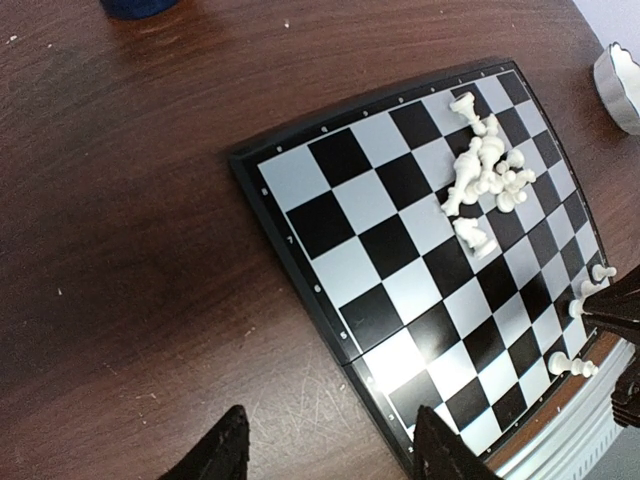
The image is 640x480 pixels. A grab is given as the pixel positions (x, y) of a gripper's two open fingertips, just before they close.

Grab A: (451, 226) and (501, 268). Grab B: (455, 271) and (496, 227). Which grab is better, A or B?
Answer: B

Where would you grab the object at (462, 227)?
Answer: [[451, 266], [496, 220]]

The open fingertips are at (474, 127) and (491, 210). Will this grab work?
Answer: Yes

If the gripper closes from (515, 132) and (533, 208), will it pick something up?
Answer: No

